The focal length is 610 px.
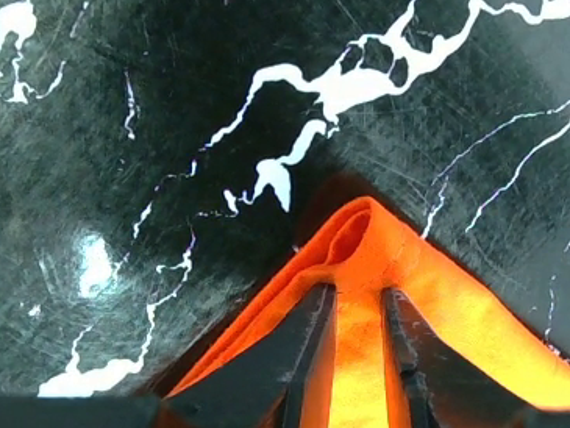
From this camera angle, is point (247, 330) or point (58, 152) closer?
point (58, 152)

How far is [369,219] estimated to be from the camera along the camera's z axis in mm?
143

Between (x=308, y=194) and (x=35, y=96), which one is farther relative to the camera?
(x=308, y=194)

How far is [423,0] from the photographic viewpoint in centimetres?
12.6

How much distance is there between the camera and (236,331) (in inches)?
5.96

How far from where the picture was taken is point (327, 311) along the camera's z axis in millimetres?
125

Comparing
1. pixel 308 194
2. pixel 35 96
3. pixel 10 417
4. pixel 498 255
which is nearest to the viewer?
pixel 10 417

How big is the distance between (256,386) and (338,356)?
78mm

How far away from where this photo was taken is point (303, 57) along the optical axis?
0.414 feet

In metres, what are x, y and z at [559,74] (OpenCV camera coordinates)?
(0.067, -0.034, 0.141)

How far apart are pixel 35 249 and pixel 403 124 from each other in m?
0.084

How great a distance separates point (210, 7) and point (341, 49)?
2.8 cm

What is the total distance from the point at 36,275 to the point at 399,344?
0.079m

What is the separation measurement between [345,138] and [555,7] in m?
0.057

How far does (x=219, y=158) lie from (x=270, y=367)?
0.177 ft

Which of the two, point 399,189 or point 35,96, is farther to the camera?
point 399,189

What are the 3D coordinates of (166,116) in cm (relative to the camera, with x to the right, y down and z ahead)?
(-2.3, -1.9, 12.6)

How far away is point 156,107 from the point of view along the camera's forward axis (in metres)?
0.124

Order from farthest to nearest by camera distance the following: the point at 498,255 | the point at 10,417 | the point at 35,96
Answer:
the point at 498,255, the point at 35,96, the point at 10,417

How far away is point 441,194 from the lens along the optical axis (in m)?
0.149

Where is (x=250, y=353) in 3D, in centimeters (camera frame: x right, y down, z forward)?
(-0.5, 2.2, 9.9)

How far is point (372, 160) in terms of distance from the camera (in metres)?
0.141

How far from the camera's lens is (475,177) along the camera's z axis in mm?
149
